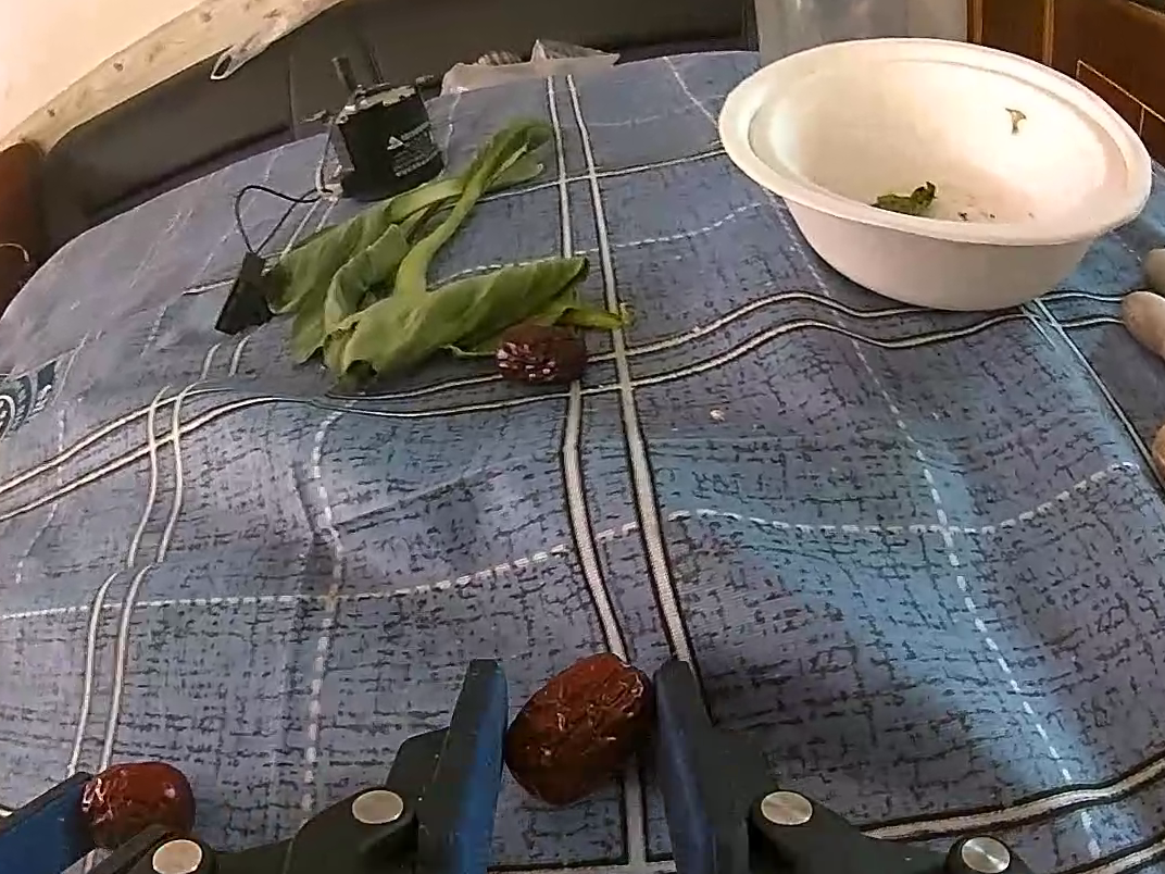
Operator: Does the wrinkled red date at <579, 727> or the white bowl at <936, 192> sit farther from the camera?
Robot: the white bowl
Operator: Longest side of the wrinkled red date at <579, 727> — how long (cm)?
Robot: 3 centimetres
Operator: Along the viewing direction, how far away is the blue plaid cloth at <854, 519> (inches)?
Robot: 5 inches
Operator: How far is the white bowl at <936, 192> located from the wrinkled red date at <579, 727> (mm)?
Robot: 233 millimetres
